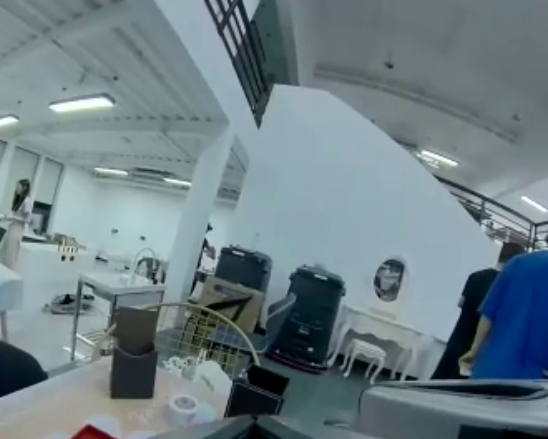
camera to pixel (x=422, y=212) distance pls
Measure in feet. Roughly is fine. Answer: 10 ft
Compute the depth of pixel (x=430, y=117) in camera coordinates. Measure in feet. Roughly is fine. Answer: 18 ft
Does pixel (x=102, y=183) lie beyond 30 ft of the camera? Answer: no
